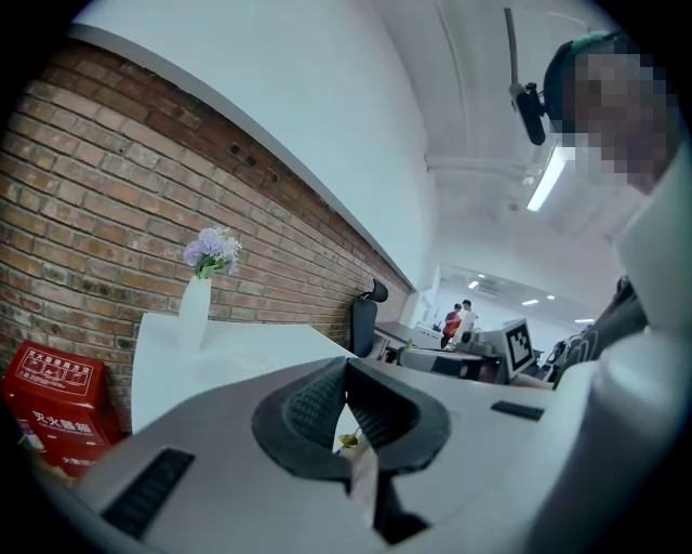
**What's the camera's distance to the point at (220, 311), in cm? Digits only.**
56

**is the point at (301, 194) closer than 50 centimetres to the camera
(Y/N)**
N

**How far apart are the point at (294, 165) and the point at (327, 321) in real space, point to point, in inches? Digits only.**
39

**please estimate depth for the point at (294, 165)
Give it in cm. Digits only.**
56

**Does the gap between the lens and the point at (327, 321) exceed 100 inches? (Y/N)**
N

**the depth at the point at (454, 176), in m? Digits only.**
1.97

